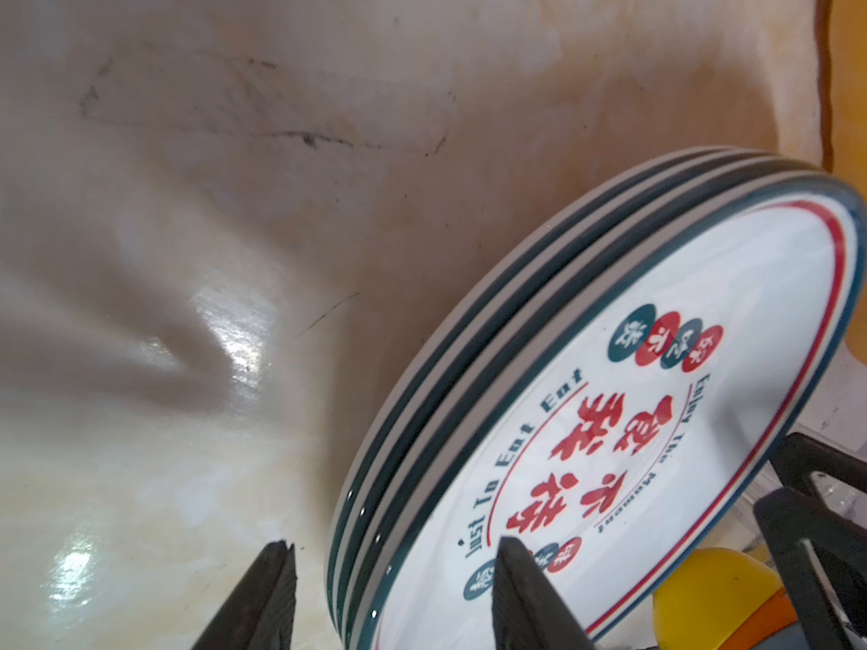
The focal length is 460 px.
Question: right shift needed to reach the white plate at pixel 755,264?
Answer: Yes.

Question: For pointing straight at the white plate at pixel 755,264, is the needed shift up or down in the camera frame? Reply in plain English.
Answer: In the camera picture, the vertical way to aim at the white plate at pixel 755,264 is up.

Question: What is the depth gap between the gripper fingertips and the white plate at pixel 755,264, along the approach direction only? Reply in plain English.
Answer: Measured along the approach axis, the fingertips are short of the white plate at pixel 755,264 by 55 millimetres.

